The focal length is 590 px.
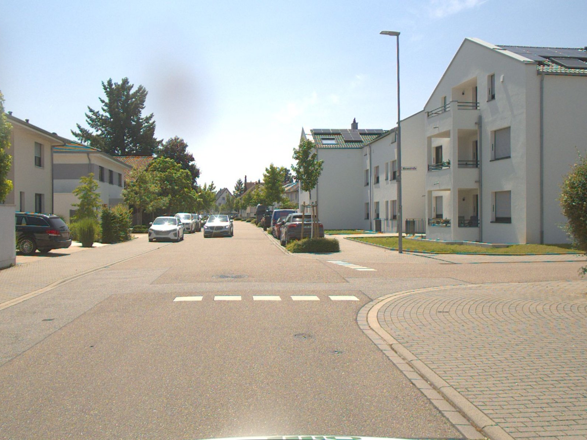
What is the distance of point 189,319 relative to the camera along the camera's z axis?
854 centimetres

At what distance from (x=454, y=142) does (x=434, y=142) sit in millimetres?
5833

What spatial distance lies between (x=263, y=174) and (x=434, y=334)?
1682 inches

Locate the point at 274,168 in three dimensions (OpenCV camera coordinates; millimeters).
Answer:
(-1580, -4078, 49378)

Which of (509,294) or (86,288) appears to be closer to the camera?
(509,294)

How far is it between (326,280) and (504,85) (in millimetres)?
18946

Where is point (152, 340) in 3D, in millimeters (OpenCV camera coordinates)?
(-1721, 1394, 7182)

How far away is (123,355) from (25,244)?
17.5 m

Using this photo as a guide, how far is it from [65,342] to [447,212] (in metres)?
29.6

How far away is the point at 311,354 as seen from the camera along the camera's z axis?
21.9 feet

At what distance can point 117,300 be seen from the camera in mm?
10500

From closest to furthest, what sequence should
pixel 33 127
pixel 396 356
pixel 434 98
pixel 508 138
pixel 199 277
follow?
pixel 396 356 → pixel 199 277 → pixel 508 138 → pixel 33 127 → pixel 434 98

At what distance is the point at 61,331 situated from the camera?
7.76 meters

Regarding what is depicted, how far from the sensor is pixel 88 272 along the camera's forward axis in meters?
16.1

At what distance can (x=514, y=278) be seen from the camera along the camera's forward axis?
45.7ft

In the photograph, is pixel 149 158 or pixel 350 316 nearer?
pixel 350 316

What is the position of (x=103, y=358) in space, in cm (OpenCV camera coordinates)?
(-203, 141, 632)

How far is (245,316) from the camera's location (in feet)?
28.4

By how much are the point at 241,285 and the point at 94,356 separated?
5823mm

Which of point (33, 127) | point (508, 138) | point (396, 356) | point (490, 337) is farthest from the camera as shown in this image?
point (33, 127)

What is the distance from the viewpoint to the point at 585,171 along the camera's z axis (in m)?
11.1

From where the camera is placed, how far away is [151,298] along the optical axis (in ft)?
34.9
